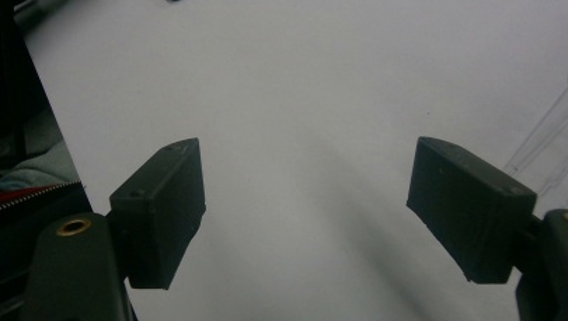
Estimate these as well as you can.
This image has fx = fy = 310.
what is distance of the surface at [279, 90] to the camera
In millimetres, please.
The camera is 201 mm from the surface at [279, 90].
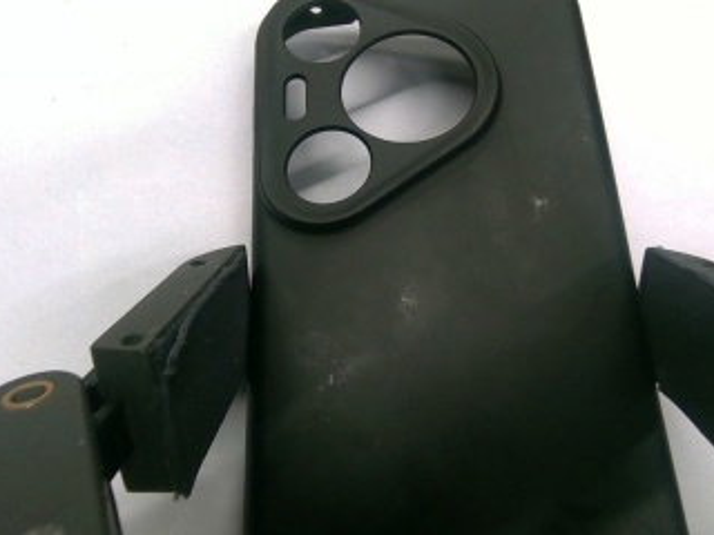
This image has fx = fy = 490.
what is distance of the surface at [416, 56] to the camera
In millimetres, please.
The camera is 112 mm from the surface at [416, 56].
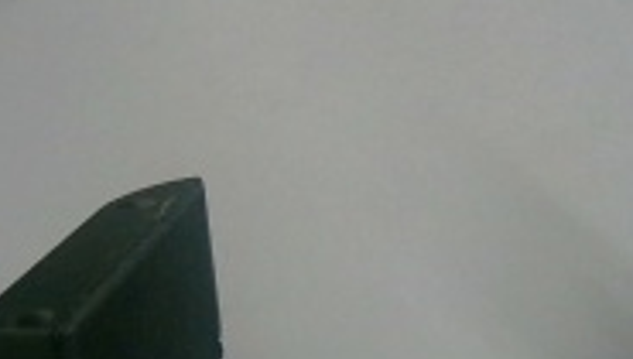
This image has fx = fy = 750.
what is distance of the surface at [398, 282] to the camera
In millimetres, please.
The camera is 168 mm from the surface at [398, 282].
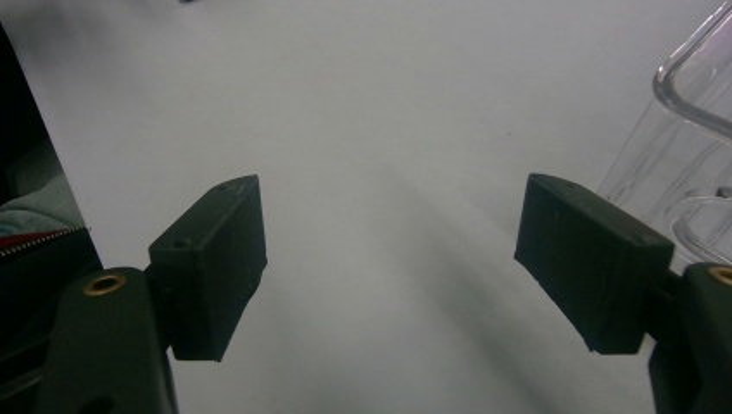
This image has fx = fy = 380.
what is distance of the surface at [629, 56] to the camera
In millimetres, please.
The camera is 170 mm from the surface at [629, 56].
